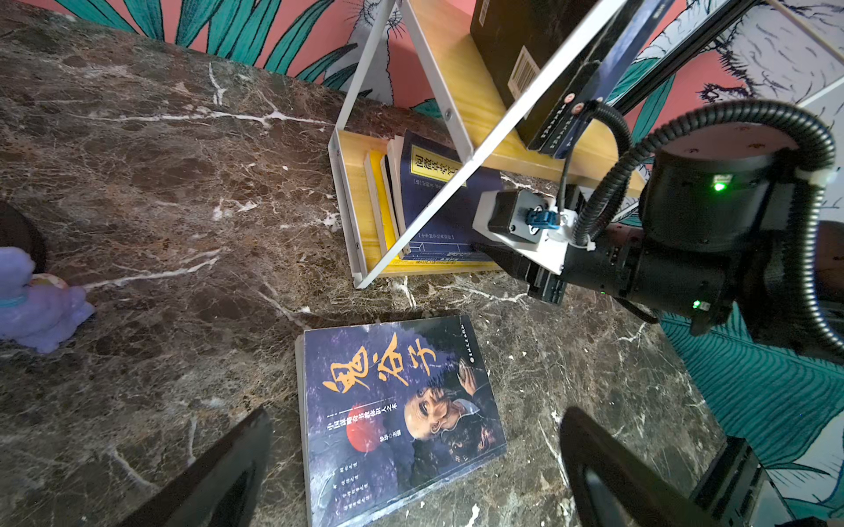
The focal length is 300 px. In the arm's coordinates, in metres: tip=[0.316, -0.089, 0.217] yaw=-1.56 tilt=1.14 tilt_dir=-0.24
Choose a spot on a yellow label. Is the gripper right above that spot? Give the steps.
Yellow label: pixel (429, 165)
Going straight down, the gripper lands at: (295, 458)
Offset right in the image ≈ 0.079 m
Offset up in the image ≈ 0.270 m
Image right, in the arm's axes = (cos(yaw), sin(yaw)) = (cos(-1.56), sin(-1.56)) = (0.011, -1.000)
Image up, in the arm's axes = (-sin(yaw), cos(yaw)) = (1.000, 0.011)
Move = offset right · image right + offset up · image up = 0.079 · (0.011, -1.000) + 0.270 · (1.000, 0.011) = (0.271, -0.076) m
Goal = tip + move = (0.316, -0.089) + (0.271, -0.076) = (0.587, -0.165) m
Length of the move = √(0.271² + (-0.076)²) = 0.281 m
Lined up (within 0.02 m)? 0.281 ≥ 0.02, so no
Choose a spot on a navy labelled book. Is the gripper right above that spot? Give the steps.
Navy labelled book: pixel (400, 418)
Going straight down, the gripper lands at: (295, 458)
Offset right in the image ≈ 0.086 m
Offset up in the image ≈ 0.030 m
Image right, in the arm's axes = (cos(yaw), sin(yaw)) = (cos(-1.56), sin(-1.56)) = (0.011, -1.000)
Image up, in the arm's axes = (-sin(yaw), cos(yaw)) = (1.000, 0.011)
Move = offset right · image right + offset up · image up = 0.086 · (0.011, -1.000) + 0.030 · (1.000, 0.011) = (0.031, -0.086) m
Goal = tip + move = (0.316, -0.089) + (0.031, -0.086) = (0.347, -0.175) m
Length of the move = √(0.031² + (-0.086)²) = 0.091 m
Lined up (within 0.02 m)? 0.091 ≥ 0.02, so no
